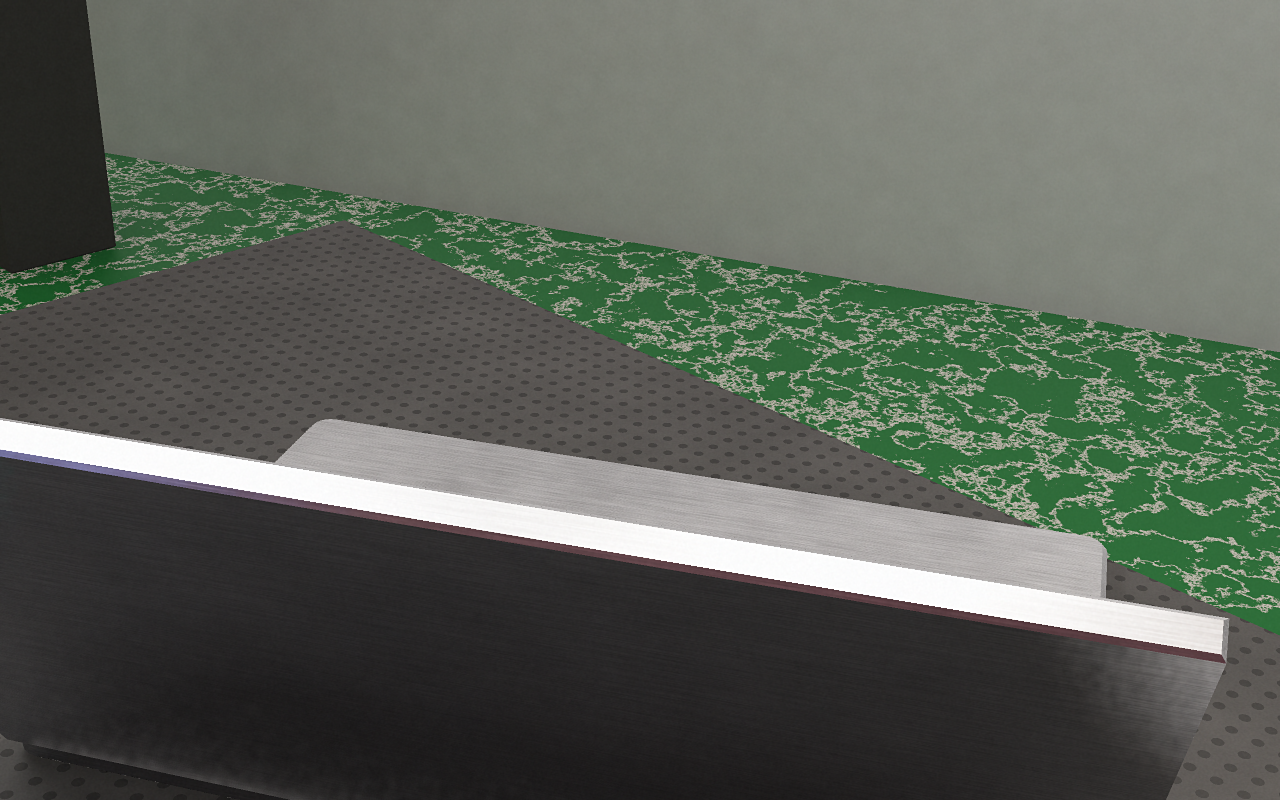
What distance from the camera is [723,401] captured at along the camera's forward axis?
2.389 ft

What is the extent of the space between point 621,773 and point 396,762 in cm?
6.8

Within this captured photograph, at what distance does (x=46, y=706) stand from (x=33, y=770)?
0.168 feet

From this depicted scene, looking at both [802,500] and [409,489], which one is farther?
[802,500]

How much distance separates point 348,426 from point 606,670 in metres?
0.36

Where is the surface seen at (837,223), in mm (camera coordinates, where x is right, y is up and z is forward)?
(348, 311, 2911)

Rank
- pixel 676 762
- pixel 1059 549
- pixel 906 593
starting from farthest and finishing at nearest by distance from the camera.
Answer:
pixel 1059 549 > pixel 676 762 > pixel 906 593

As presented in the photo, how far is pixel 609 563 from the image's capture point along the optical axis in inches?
11.25

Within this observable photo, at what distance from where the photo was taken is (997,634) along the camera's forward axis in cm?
27.2

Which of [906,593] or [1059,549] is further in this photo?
[1059,549]

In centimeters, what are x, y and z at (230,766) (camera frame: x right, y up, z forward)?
(-11.4, -10.2, 45.9)

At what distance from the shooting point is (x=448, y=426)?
70.0cm

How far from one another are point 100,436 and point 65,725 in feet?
0.61

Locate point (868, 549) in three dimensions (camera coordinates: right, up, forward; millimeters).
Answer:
(83, -54, 596)

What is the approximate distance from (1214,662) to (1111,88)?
2527mm

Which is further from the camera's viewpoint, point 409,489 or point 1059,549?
point 1059,549

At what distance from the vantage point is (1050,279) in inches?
110.47

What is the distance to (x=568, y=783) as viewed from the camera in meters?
0.40

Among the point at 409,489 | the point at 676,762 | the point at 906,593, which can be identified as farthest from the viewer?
the point at 676,762

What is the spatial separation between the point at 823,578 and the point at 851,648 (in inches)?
0.84

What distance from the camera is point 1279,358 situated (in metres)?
2.69

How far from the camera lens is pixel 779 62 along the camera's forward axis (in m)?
2.83

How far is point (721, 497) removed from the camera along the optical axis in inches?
24.70
